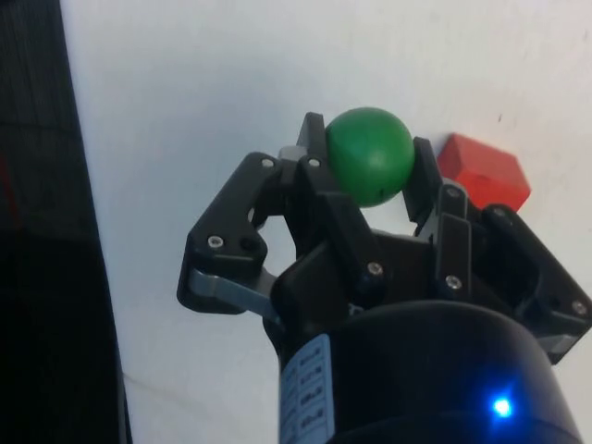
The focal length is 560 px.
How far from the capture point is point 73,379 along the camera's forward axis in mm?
1241

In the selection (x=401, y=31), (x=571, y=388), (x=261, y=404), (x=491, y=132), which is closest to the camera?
(x=401, y=31)

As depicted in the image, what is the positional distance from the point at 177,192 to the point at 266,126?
0.095 meters

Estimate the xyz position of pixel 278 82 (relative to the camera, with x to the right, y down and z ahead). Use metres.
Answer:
(-0.013, -0.102, 0.384)

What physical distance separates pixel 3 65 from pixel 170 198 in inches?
38.45

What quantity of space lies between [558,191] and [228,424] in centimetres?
41.4

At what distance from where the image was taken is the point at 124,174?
17.31 inches

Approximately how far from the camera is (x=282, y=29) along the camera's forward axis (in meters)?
0.363

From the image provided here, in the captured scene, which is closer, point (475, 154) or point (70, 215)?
point (475, 154)

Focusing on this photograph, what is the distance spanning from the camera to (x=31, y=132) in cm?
129.5

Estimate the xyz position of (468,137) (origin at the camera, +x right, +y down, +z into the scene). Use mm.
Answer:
(119, -66, 396)

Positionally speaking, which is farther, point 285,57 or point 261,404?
point 261,404

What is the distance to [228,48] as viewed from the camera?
37.3cm

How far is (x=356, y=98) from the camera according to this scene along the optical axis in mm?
386

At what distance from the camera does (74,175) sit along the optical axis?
1359 millimetres

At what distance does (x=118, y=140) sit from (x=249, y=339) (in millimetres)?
225

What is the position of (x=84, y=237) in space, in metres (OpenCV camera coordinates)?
(-0.553, 0.013, 1.468)

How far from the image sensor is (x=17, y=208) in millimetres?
1435

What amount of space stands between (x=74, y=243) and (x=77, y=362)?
36.3 centimetres

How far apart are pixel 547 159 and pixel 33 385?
116.3cm

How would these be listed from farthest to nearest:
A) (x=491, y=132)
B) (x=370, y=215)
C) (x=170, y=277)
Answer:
(x=170, y=277), (x=370, y=215), (x=491, y=132)

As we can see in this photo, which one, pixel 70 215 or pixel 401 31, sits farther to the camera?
pixel 70 215

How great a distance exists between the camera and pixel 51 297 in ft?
4.566
